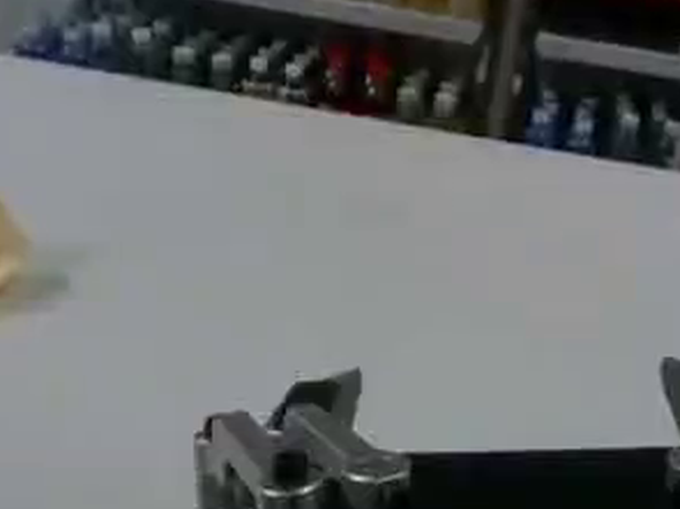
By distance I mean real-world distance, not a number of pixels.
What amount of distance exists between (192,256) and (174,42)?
1195mm

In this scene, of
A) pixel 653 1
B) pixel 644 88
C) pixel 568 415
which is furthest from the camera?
pixel 644 88

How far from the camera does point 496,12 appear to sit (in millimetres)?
1256

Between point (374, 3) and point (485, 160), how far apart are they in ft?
2.776

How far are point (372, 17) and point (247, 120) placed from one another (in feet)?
2.583

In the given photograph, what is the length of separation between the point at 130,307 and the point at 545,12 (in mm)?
1086

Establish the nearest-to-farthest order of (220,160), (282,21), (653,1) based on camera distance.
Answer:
1. (220,160)
2. (653,1)
3. (282,21)

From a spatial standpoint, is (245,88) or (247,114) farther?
(245,88)

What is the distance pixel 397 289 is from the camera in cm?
43.7

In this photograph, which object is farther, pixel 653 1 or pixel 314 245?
pixel 653 1

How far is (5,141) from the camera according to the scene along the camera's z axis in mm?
566

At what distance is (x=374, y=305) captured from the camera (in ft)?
1.386

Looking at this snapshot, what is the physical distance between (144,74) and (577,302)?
126.0 centimetres

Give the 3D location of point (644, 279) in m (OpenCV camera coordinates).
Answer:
(0.194, 0.017, 0.463)

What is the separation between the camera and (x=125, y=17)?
62.69 inches

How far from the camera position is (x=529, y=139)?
1378 millimetres

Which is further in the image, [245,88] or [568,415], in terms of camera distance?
[245,88]

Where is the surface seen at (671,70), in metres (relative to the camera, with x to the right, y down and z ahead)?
(0.577, -0.323, 1.244)

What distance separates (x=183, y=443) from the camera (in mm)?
332

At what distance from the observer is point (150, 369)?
0.370 m

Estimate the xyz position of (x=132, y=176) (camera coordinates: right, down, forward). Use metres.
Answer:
(-0.132, -0.052, 0.536)

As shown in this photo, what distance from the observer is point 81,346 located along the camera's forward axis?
38.3 centimetres

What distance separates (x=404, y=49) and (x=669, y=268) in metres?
1.141
